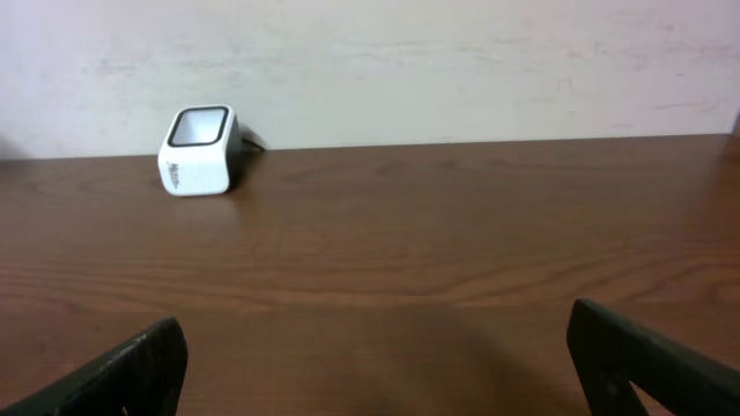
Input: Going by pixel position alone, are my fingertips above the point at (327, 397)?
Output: yes
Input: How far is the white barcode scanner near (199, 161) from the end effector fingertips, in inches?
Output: 17.3
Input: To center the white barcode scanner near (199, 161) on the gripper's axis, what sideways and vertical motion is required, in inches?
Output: left 8.4 and down 2.8
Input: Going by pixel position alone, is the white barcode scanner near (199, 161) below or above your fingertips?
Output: above
